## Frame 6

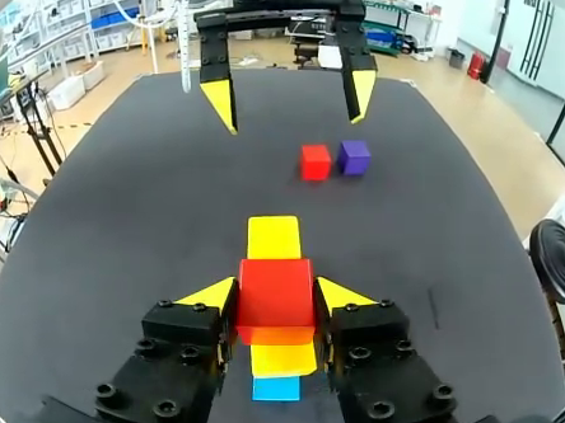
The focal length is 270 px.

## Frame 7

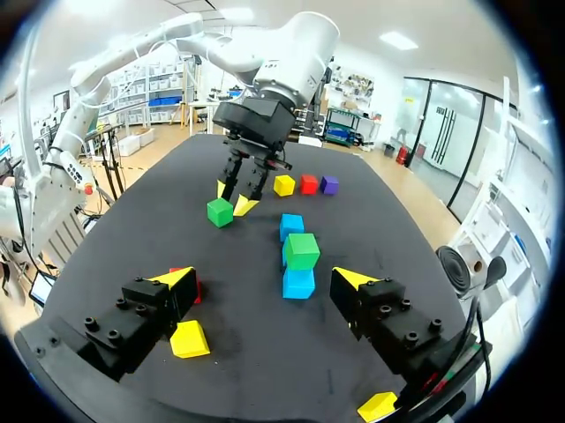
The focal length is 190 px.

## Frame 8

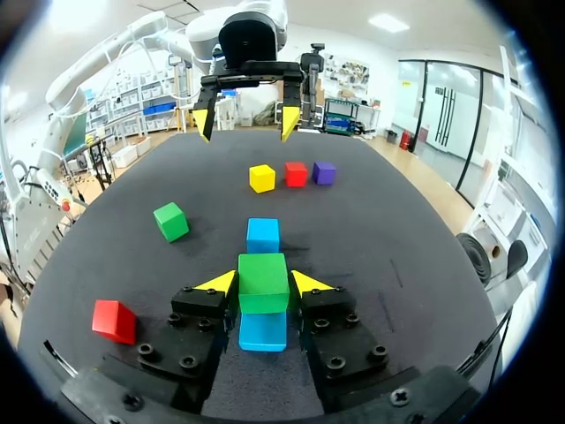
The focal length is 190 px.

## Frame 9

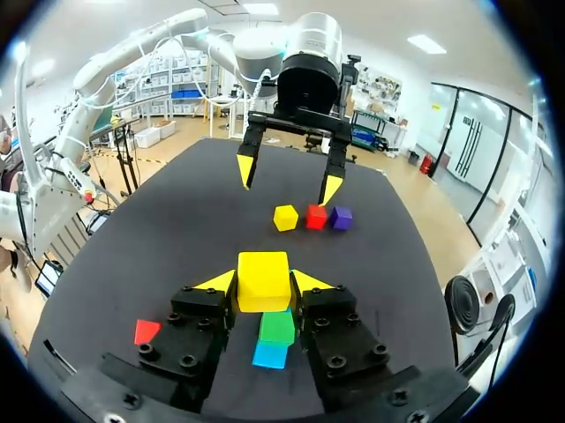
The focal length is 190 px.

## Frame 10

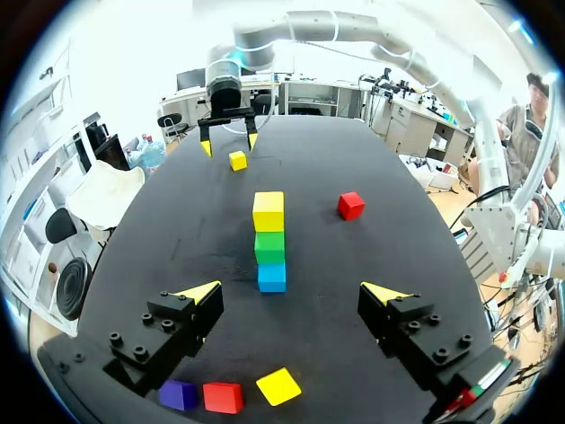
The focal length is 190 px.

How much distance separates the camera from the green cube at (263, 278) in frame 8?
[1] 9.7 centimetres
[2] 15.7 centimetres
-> 1
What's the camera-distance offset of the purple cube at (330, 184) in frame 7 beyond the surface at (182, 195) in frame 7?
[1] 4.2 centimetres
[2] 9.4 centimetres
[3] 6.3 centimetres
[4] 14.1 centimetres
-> 3
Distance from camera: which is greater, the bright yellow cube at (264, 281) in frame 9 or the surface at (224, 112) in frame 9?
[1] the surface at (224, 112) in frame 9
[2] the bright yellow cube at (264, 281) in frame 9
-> 1
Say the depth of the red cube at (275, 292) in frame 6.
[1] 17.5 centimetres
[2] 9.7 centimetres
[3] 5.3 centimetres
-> 2
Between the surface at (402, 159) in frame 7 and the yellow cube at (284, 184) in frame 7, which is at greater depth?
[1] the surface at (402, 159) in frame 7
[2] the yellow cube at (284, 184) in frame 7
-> 1
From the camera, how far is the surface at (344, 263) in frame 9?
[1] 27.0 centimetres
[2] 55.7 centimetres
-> 1
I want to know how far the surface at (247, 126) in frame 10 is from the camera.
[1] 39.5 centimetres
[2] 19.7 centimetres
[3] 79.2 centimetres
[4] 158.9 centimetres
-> 1
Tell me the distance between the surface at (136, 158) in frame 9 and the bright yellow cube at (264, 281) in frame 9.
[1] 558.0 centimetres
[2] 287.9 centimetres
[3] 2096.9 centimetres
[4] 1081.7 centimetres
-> 2
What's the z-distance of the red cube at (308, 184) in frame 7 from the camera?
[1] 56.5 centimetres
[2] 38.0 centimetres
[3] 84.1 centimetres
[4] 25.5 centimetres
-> 2
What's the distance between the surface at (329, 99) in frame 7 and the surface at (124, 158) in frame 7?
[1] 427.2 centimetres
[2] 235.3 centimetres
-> 1
